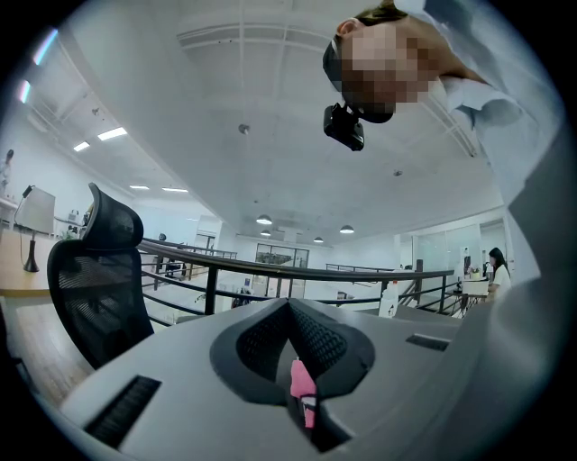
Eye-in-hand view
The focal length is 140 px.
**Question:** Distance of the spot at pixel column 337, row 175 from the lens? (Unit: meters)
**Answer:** approximately 3.55 meters

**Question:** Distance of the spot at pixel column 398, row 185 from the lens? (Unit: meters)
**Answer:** approximately 3.37 meters

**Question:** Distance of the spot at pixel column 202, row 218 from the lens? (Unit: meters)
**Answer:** approximately 5.00 meters

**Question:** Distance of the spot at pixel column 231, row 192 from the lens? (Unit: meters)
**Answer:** approximately 4.13 meters

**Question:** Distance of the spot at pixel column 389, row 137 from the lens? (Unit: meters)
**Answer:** approximately 2.04 meters

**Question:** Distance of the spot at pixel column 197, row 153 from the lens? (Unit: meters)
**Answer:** approximately 2.14 meters

